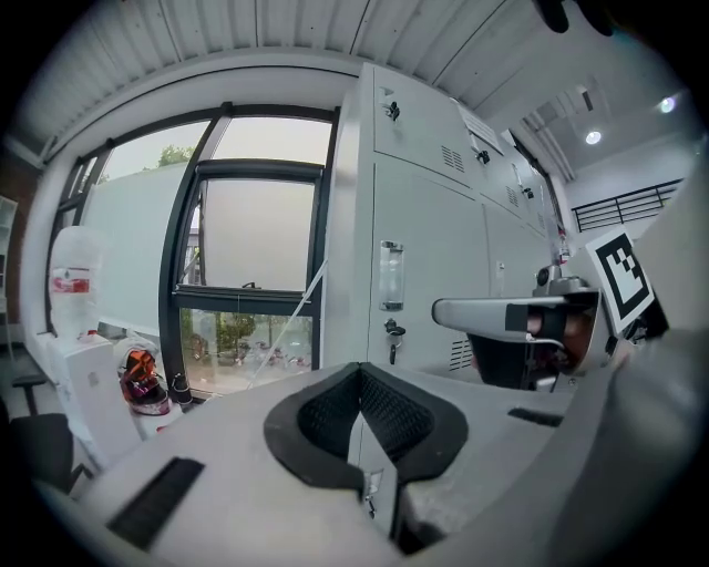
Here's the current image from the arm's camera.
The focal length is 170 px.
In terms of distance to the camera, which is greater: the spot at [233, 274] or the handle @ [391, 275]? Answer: the spot at [233, 274]
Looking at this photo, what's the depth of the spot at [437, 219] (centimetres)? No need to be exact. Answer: 29 centimetres
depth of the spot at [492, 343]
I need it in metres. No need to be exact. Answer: 0.12 metres
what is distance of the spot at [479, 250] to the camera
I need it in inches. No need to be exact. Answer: 12 inches
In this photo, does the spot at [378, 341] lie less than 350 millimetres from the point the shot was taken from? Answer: yes
